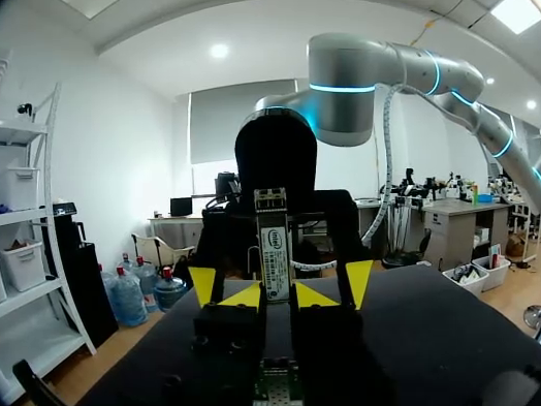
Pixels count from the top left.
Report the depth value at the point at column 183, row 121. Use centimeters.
300.3 cm
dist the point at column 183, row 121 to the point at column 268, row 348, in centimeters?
337.2 cm
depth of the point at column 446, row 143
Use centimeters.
244.1 cm
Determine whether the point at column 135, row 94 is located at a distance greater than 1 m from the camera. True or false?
True
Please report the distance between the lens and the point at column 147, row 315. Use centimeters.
141.9 cm
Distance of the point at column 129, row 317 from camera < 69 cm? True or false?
False
